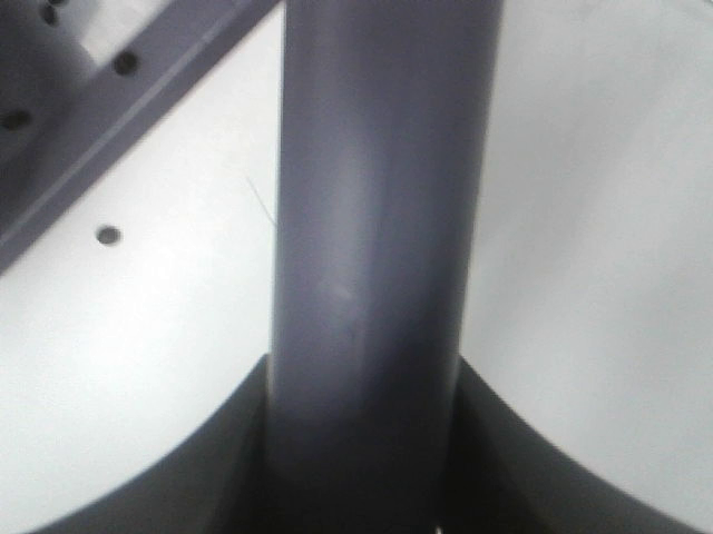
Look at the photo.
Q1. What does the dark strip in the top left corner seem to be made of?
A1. Metal or hard plastic

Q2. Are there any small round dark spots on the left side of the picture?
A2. Yes, there are.

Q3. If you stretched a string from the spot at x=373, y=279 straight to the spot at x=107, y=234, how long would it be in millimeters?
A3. 196 millimetres

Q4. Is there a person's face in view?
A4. No, there is no face anywhere in the picture.

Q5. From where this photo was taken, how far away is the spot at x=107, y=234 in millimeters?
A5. 242 millimetres

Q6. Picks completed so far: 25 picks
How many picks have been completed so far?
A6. 25 picks

